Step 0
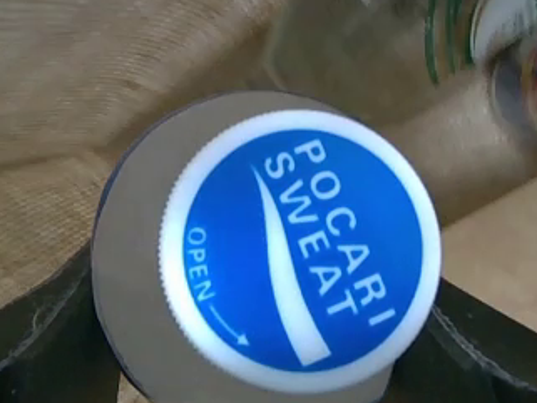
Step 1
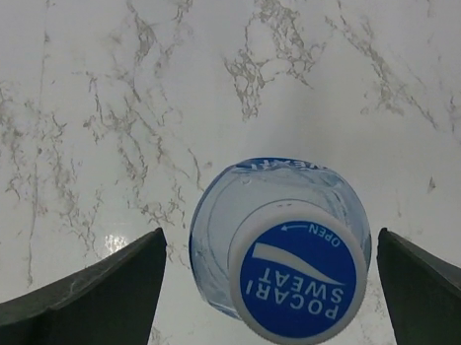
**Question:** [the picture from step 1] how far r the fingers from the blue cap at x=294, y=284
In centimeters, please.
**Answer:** 7.0 centimetres.

